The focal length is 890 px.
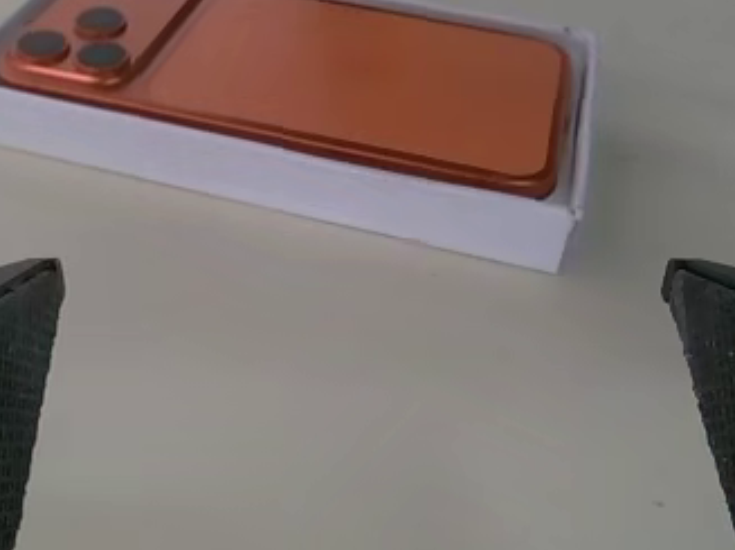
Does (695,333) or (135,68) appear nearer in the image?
(695,333)

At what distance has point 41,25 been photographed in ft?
0.821

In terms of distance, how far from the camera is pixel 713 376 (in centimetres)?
9.8

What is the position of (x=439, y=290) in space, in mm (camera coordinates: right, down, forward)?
(17, 4, 221)

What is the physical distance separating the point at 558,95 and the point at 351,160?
0.218 feet

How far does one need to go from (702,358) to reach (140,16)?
8.22 inches

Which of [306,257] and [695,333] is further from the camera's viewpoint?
[306,257]

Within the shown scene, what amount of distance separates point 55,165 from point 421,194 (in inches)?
4.08

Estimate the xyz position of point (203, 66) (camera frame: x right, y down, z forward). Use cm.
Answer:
(-4.6, -5.9, 24.5)

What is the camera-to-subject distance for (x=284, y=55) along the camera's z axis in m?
0.253

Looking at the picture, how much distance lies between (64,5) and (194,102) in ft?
0.216

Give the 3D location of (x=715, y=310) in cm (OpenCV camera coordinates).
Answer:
(3.6, 0.4, 9.6)

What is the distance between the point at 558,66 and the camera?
0.858ft

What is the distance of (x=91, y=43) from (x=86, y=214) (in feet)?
0.166

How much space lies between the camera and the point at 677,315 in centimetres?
10.6

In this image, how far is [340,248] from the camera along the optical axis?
0.750ft

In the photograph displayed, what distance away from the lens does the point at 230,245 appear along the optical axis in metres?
0.225

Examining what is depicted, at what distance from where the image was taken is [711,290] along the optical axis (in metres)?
0.097

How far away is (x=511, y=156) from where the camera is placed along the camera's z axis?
22.7cm

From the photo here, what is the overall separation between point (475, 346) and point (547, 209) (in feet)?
0.122
